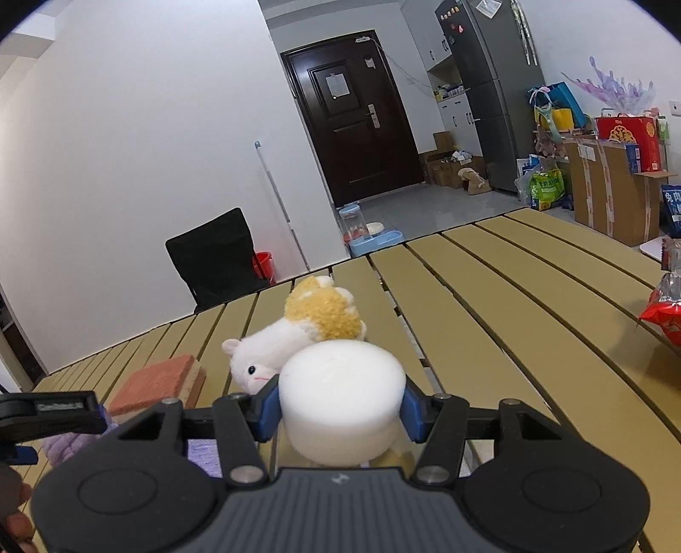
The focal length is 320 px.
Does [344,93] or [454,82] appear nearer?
[454,82]

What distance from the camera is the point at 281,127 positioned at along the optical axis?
1.38 meters

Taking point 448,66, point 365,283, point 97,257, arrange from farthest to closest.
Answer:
point 448,66, point 97,257, point 365,283

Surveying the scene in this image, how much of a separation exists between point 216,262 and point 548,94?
7.567 ft

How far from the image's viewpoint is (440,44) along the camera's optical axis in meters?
2.35

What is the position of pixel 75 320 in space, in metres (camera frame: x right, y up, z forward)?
(-1.981, -0.090, 1.728)

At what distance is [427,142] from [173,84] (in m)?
3.12

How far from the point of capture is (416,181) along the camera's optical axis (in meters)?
3.67

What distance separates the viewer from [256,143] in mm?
1395

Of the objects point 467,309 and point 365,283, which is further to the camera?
point 365,283

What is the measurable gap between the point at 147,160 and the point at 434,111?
3.36 meters

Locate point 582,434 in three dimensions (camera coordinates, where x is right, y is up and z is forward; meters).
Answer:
(0.133, -0.070, 0.127)

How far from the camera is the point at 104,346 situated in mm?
1834

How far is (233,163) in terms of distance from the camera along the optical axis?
4.709 feet

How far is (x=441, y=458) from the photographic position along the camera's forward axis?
6.2 cm

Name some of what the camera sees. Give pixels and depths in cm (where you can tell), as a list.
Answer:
- white foam cylinder [341, 402]: 10.6 cm
- red snack bag [664, 311]

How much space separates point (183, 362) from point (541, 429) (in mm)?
302

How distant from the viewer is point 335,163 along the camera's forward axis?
3542 mm
